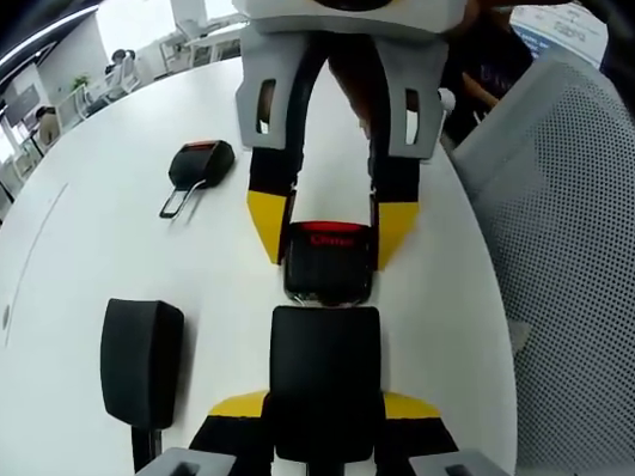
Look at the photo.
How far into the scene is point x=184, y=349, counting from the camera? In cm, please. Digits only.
12.9

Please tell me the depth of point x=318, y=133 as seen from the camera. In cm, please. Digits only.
24.5

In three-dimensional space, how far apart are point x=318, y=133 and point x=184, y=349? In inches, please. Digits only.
8.9

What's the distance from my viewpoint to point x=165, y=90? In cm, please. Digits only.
40.0

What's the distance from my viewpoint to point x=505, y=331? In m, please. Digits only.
0.130

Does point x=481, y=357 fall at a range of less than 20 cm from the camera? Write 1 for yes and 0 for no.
1

